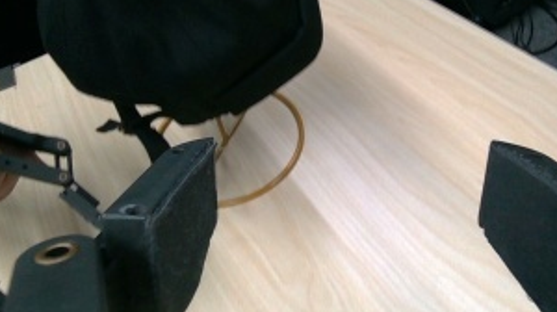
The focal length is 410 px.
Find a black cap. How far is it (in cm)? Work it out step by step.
Position in the image: (177, 2)
Opposite edges: (39, 16), (318, 16)
Span in pixels = 318 - 39 = 279 px
Real span ≈ 16.3 cm
Depth = focal length · real span / span in pixels = 410 · 16.3 / 279 = 24.0 cm
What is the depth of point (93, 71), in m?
0.235
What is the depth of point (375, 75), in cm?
46.4
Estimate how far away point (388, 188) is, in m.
0.369
